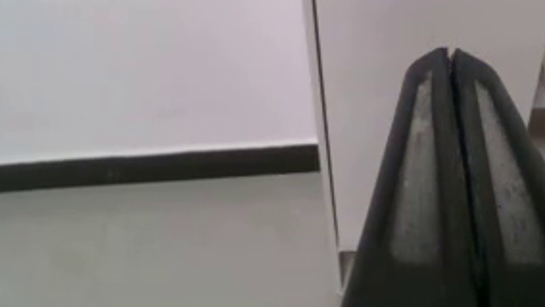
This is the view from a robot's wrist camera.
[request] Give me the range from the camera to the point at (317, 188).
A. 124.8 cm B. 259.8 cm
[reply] A
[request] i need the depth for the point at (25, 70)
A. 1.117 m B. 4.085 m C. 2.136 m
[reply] A
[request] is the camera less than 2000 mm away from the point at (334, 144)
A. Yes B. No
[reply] A
